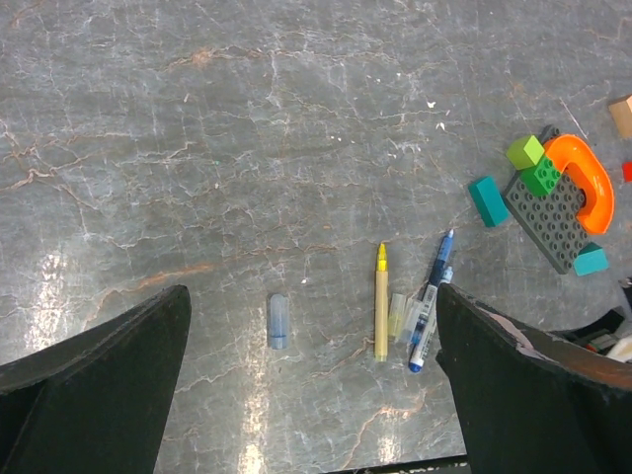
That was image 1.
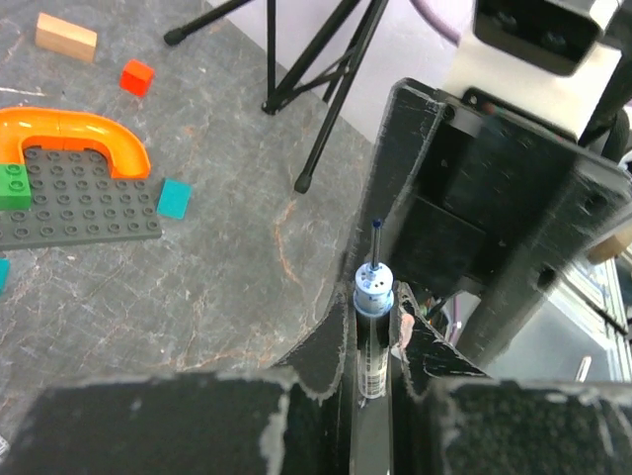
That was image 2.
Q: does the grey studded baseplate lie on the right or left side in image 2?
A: left
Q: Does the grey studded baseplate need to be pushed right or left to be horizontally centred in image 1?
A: left
